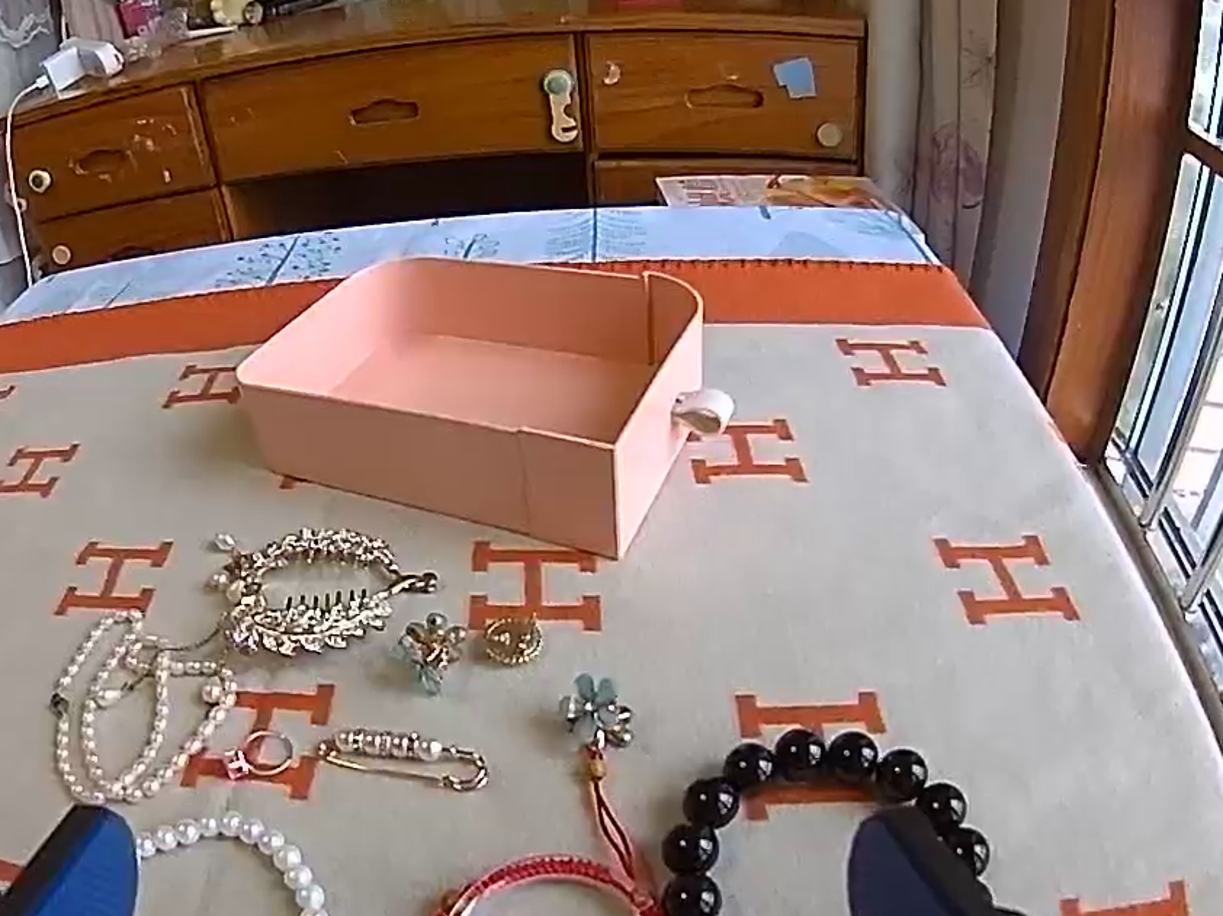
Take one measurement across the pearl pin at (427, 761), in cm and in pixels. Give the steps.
Actual size: about 5.3 cm
Opposite edges: (321, 740), (488, 773)
Size in pixels = sqrt((488 - 321)^2 + (773 - 740)^2) = 170 px
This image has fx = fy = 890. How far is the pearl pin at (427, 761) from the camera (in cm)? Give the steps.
Depth = focal length * actual size / size in pixels = 890 * 5.3 / 170 = 27.7 cm
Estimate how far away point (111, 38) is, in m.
1.231
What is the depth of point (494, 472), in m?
0.316
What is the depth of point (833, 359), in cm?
39.7
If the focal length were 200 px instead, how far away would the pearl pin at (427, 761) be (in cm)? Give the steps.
Depth = focal length * actual size / size in pixels = 200 * 5.3 / 170 = 6.2 cm
